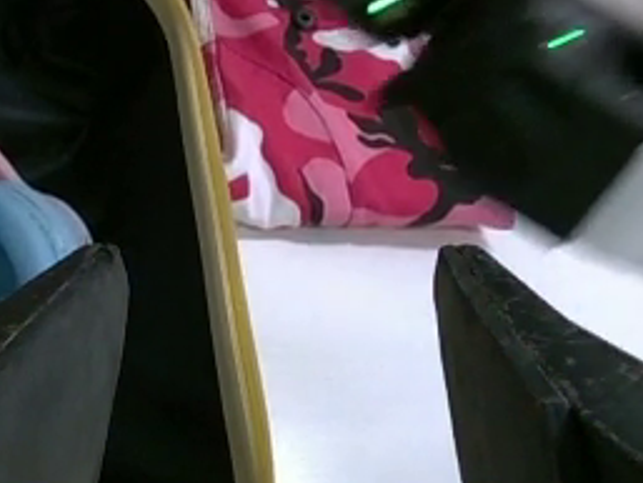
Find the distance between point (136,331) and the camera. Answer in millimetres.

468 mm

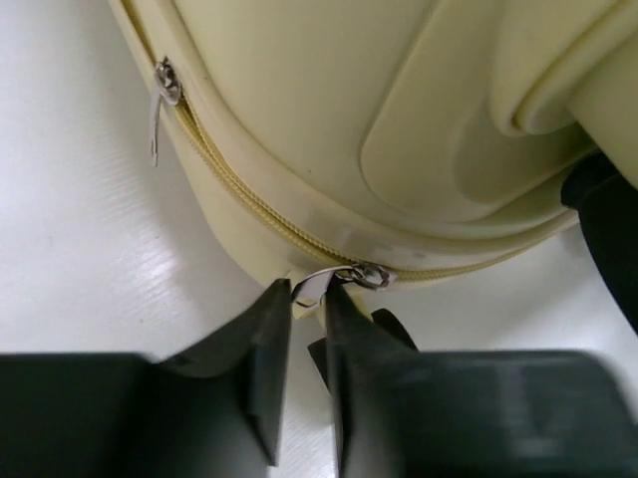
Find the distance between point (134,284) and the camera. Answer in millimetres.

211 mm

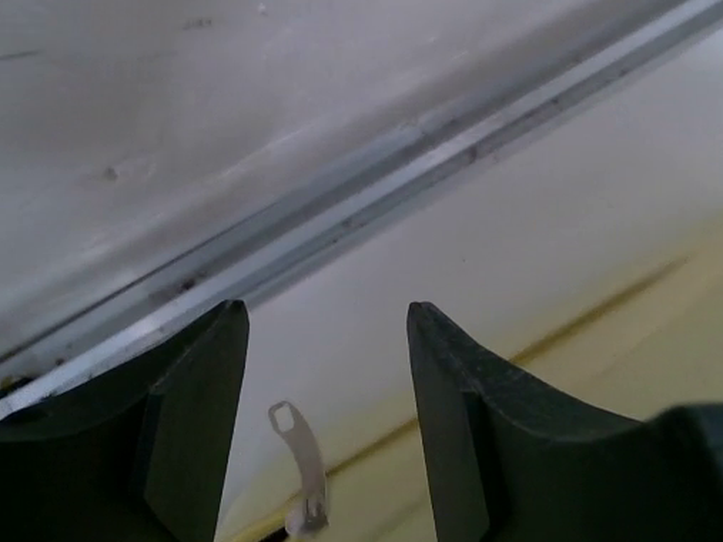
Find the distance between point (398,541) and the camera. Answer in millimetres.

320 mm

